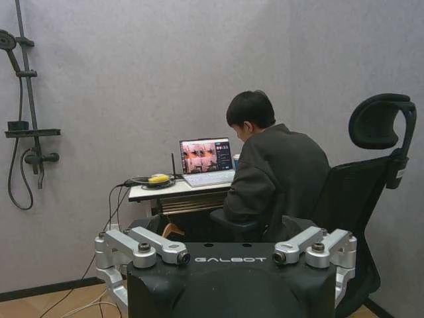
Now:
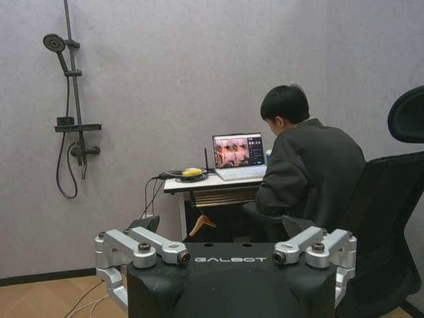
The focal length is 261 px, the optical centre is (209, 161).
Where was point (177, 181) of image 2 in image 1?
[143, 189]
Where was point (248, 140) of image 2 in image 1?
[216, 144]
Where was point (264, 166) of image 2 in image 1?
[232, 171]
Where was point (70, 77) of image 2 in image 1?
[23, 78]
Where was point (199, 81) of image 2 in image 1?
[166, 84]
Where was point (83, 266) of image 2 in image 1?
[40, 283]
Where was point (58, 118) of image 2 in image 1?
[9, 123]
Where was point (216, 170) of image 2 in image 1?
[184, 176]
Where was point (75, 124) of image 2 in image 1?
[30, 129]
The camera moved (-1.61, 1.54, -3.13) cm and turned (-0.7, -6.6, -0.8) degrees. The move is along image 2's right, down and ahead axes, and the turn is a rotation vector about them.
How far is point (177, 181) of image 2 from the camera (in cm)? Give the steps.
Match in image 1: (143, 189)
Lens distortion: small
Corrected for the turn = (143, 189) rotated by (0.7, 6.6, 0.8) degrees = (174, 184)
Disparity in x = 174 - 177 = -3 px, too small to triangulate
Depth ≈ 158.0 cm
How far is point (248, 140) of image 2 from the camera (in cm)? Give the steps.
Match in image 1: (216, 144)
Lens distortion: small
Corrected for the turn = (216, 144) rotated by (0.7, 6.6, 0.8) degrees = (247, 141)
Disparity in x = 247 - 248 = -1 px, too small to triangulate
Depth ≈ 179.3 cm
